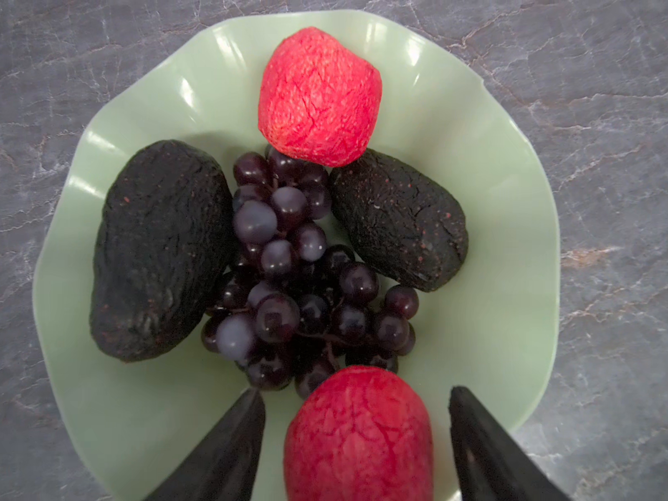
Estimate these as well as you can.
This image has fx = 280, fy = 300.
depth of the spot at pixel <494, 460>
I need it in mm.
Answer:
64 millimetres
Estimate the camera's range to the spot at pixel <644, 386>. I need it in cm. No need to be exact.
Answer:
15 centimetres
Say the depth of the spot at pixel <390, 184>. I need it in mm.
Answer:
135 millimetres
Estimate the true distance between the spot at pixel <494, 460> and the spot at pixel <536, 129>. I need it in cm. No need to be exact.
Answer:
20 centimetres
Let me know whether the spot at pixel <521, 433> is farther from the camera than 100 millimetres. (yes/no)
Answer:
Yes
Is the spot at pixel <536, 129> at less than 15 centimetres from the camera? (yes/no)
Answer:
No
